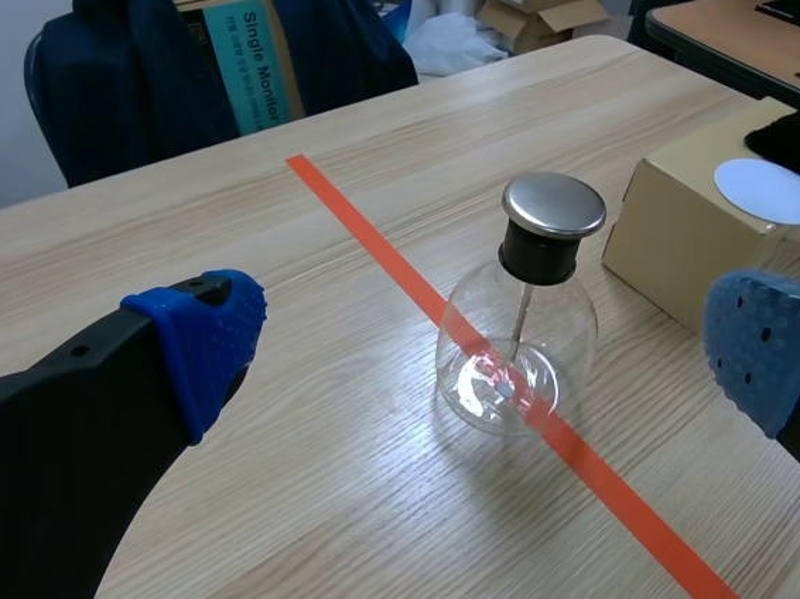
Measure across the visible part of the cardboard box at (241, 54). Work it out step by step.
True size ~ 8.3 cm
Opposite edges: (214, 68), (283, 34)
Apparent size = sqrt((283 - 214)**2 + (68 - 34)**2) = 77 px
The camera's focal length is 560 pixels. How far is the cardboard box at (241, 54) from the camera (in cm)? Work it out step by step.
Distance from the camera = focal length * true size / apparent size = 560 * 8.3 / 77 = 60.4 cm
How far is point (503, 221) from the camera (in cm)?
48.3
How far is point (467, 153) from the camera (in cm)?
55.2
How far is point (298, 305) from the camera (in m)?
0.405
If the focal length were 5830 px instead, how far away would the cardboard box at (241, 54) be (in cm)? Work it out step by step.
Distance from the camera = focal length * true size / apparent size = 5830 * 8.3 / 77 = 628.4 cm
